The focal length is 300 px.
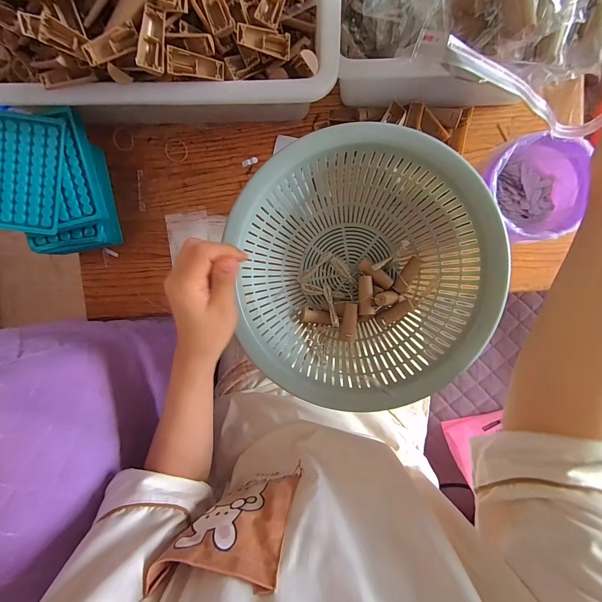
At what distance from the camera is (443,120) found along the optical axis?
0.381 m

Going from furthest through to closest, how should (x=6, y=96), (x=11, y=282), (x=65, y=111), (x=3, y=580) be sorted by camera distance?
1. (x=11, y=282)
2. (x=65, y=111)
3. (x=6, y=96)
4. (x=3, y=580)

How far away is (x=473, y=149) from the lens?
0.399 m

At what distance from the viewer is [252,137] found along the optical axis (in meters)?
0.409

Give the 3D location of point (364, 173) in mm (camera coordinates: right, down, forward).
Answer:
(74, -150, 354)

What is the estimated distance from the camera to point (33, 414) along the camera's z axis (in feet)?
0.820

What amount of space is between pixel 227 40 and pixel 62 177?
0.241 m

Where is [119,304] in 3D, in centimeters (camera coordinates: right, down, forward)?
(-26.3, 0.5, 43.9)

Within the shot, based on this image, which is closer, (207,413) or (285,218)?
(207,413)

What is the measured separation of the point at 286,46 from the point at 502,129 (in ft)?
0.979

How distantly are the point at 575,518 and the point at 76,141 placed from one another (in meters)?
0.575

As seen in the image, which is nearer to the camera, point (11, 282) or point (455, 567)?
point (455, 567)

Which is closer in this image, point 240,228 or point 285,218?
point 240,228

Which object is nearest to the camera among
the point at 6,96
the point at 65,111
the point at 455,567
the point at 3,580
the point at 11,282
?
the point at 455,567

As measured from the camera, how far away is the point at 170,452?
0.300 m

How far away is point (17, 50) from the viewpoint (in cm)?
28.1

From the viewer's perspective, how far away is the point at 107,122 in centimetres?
40.4

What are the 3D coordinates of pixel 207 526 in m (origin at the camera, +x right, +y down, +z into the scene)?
(-0.078, 0.189, 0.253)

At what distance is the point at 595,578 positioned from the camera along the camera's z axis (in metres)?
0.183

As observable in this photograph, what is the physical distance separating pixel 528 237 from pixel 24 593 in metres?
0.566

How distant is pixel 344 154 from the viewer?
0.324 meters

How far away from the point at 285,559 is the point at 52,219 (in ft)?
1.377

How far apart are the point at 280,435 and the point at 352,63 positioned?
45.2cm
